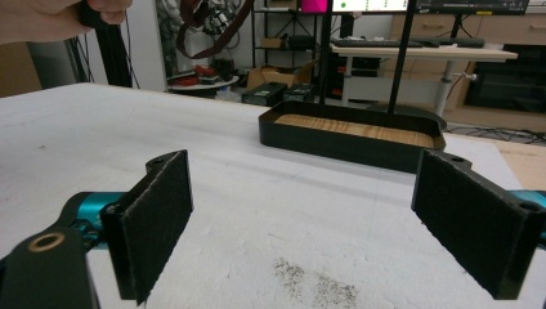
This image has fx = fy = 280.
camera-to-spot at 450,232 distance: 8.4 cm
viewer distance to the spot at 376,166: 28.6 cm
depth to the spot at 63,58: 178.9 cm
the spot at 67,22 z-depth: 26.1 cm
the spot at 18,23 z-depth: 23.7 cm
the spot at 368,120 depth (from camera): 36.5 cm
